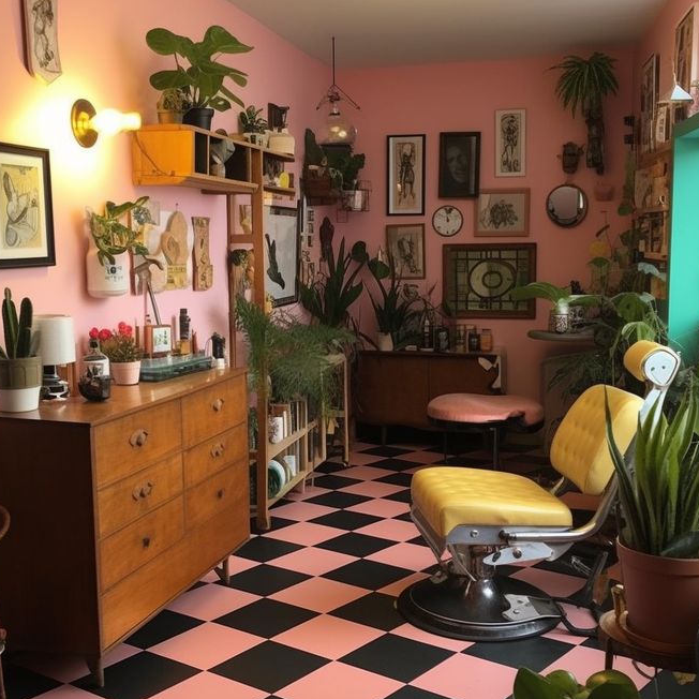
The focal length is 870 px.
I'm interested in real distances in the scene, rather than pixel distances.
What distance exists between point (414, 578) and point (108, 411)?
1.71 metres

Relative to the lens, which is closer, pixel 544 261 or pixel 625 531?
pixel 625 531

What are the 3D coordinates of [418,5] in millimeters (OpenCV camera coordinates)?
(397, -1973, 5016)

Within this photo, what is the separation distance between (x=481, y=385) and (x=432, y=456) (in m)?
0.62

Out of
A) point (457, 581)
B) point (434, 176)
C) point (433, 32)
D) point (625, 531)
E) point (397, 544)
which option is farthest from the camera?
point (434, 176)

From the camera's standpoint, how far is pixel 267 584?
3.88 m

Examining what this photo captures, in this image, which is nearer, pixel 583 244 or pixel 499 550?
pixel 499 550

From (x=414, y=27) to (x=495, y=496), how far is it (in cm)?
335

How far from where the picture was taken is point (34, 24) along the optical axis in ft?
10.5

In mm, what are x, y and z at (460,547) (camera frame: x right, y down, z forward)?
(440, 785, 3443)

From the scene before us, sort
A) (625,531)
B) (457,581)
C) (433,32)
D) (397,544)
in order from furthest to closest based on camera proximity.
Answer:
(433,32)
(397,544)
(457,581)
(625,531)

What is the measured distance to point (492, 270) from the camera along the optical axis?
659 cm

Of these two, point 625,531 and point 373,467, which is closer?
point 625,531

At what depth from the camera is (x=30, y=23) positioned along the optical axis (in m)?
3.19

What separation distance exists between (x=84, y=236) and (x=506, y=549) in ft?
6.96

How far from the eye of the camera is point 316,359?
4.92 m

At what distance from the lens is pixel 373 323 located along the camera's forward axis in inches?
271

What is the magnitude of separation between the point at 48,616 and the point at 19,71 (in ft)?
6.36

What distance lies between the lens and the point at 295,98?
5.97m

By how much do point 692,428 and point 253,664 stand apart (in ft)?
6.18

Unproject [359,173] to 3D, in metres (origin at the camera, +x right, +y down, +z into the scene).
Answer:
(0.08, -1.38, 6.81)

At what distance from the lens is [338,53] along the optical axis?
20.3 feet

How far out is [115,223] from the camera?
11.8 ft
